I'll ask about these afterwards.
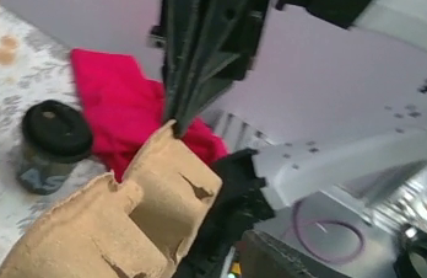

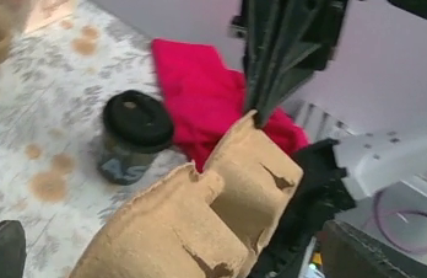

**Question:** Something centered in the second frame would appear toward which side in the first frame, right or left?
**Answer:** left

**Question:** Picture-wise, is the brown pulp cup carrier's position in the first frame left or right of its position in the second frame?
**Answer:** left

